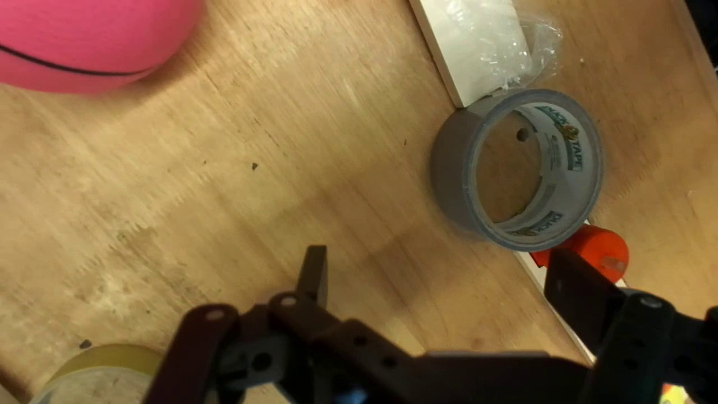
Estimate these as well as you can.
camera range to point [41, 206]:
0.219 m
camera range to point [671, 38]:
0.285 m
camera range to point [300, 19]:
0.232 m
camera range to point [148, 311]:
0.240 m
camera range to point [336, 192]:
0.252 m
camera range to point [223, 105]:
0.231 m
